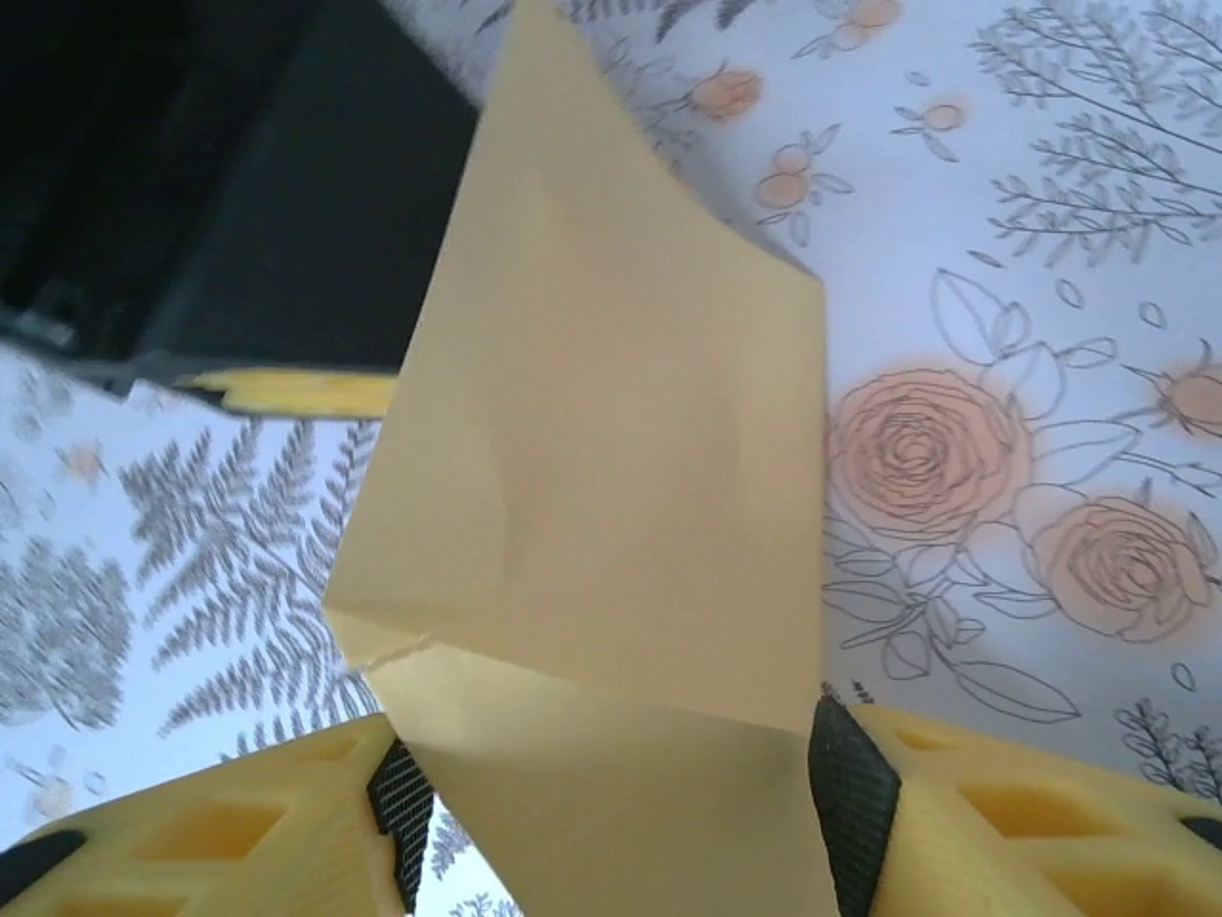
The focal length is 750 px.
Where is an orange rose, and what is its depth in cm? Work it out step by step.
Location: (927, 453)
Opposite edges: (829, 457), (1032, 457)
Apparent span = 1032 − 829 = 203 px
Real span ≈ 4.0 cm
Depth = focal length × real span ÷ apparent span = 750 × 4.0 ÷ 203 = 14.8 cm
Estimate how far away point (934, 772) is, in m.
0.071
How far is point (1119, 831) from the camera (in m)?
0.061
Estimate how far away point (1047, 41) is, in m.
0.182
